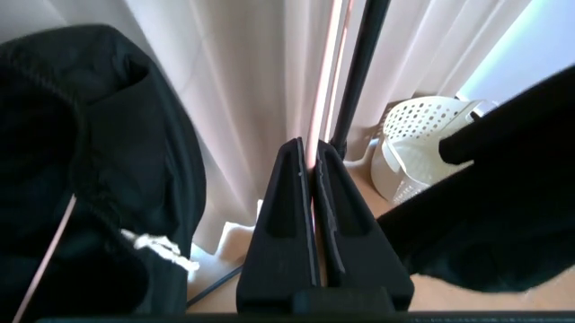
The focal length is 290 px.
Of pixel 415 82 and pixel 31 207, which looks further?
pixel 415 82

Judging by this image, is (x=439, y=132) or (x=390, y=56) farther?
(x=439, y=132)

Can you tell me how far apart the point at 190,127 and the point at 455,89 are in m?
1.323

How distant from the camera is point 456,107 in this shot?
1138 mm

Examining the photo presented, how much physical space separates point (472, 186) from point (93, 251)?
0.423 metres

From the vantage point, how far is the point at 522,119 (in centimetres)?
29.3

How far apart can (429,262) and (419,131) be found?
0.970 m

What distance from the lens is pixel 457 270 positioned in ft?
1.356

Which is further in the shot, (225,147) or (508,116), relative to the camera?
(225,147)

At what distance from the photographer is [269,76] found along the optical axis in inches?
22.57

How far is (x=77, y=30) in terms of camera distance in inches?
10.44

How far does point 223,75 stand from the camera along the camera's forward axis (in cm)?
57.0

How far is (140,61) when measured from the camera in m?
0.323

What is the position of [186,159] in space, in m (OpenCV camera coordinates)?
(-0.142, -0.004, 0.422)

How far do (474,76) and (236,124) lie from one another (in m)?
1.154

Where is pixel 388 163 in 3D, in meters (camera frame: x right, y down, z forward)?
(0.365, 0.006, 1.040)

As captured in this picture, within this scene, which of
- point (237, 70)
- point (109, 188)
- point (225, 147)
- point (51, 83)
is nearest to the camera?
point (51, 83)

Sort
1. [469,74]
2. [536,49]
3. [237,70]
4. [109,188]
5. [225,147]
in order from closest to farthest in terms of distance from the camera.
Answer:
[109,188] → [237,70] → [225,147] → [536,49] → [469,74]

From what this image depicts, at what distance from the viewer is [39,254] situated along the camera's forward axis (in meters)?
0.237

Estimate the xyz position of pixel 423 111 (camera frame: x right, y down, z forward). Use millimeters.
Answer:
(565, -206, 1199)

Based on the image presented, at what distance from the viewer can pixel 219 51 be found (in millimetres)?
524

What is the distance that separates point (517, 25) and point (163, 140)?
130.1cm

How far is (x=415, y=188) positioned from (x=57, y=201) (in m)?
1.002
